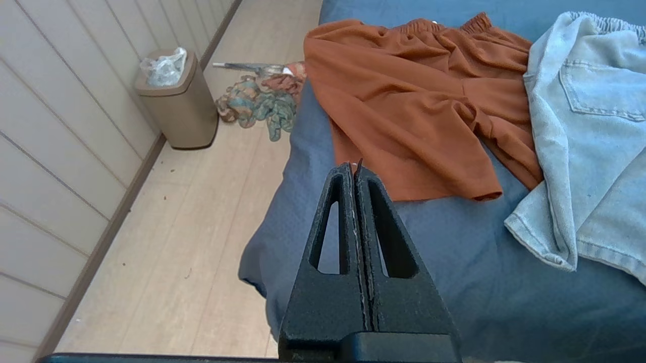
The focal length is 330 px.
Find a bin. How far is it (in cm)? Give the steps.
Position in the image: (180, 104)
Edges: (154, 118), (210, 93)
Apparent size = √((210 - 154)² + (118 - 93)²) = 61 px
Actual size ≈ 23.5 cm
Distance = focal length × actual size / apparent size = 330 × 23.5 / 61 = 127.1 cm
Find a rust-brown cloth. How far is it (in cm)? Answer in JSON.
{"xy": [418, 86], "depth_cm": 53.7}
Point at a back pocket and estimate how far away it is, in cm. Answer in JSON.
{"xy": [604, 88], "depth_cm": 50.4}
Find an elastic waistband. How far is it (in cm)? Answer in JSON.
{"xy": [608, 24], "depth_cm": 57.7}
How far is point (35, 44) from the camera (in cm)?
82.6
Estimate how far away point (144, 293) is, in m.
1.07
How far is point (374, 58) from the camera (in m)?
0.57
